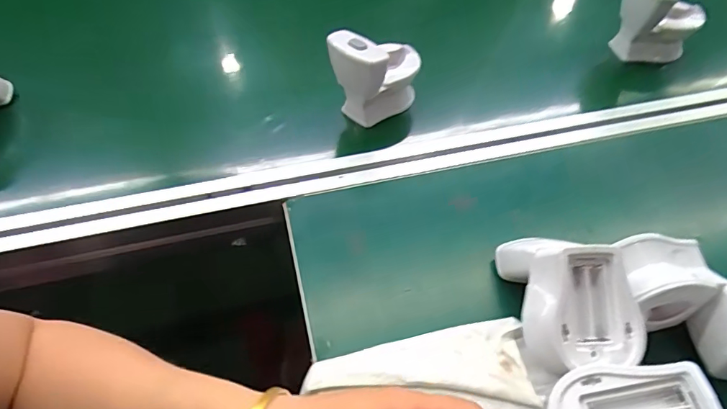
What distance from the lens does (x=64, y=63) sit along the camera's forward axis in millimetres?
971

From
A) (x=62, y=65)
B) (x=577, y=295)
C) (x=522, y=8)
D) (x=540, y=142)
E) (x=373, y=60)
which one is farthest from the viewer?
(x=522, y=8)

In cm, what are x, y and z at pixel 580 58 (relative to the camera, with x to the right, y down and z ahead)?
(90.4, -60.7, 192.4)

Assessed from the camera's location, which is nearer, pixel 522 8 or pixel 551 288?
pixel 551 288

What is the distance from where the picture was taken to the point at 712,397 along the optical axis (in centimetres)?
26.2

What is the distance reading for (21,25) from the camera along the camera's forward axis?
0.910 metres

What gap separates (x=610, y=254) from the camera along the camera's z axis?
31.9 cm

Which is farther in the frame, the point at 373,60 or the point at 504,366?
the point at 373,60

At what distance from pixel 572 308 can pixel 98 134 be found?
1.241m

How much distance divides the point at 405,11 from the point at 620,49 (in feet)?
3.104

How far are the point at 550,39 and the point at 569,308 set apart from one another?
64.47 inches

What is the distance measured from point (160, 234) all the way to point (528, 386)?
345mm

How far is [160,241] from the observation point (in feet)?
1.462

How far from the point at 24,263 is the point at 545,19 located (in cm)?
168.6

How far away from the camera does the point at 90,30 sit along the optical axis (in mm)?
934

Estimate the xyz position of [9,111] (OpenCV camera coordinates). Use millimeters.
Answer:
(-397, -104, 518)

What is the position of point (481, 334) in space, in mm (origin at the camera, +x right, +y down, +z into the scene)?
(93, 103, 365)

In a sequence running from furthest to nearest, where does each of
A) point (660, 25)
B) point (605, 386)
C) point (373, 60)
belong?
point (660, 25), point (373, 60), point (605, 386)

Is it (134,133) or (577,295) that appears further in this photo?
(134,133)

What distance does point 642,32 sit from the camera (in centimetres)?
56.1

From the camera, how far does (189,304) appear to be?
1.810ft

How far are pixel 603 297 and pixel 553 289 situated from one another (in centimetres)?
3.4

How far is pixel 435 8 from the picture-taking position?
1417 millimetres
